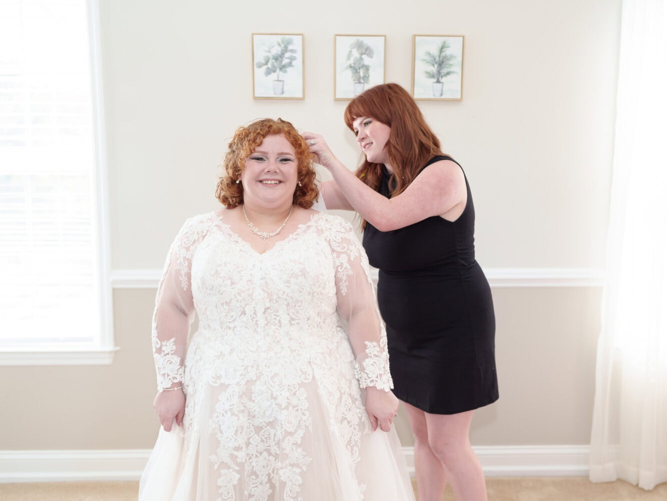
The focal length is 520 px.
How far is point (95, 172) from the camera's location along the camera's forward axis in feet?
7.77

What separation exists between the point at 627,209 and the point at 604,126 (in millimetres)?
405

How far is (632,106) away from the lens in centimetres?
232

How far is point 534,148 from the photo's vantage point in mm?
2442

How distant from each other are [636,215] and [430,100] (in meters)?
1.06

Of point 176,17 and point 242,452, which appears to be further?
point 176,17

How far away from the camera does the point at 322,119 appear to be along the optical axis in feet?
7.89

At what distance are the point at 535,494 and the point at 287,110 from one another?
2.12m

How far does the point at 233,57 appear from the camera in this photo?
92.9 inches

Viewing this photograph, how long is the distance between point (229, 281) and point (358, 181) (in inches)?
23.0

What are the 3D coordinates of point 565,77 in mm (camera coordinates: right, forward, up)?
(1067, 2405, 795)

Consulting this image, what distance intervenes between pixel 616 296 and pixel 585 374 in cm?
44

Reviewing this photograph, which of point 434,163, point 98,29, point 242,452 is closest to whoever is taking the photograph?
point 242,452

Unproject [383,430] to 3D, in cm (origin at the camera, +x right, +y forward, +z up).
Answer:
(15, 156, -54)

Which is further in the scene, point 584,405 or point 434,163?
point 584,405

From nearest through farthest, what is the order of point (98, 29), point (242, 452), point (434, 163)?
point (242, 452), point (434, 163), point (98, 29)

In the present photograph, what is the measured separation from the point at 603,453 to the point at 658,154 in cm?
141

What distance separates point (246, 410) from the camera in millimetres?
1420

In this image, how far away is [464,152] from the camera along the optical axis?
2442 mm

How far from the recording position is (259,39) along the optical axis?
2.33 m

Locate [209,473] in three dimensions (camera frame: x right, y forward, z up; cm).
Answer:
(-33, 140, -60)

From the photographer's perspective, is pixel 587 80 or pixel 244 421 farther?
pixel 587 80

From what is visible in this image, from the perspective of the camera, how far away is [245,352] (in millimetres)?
1446
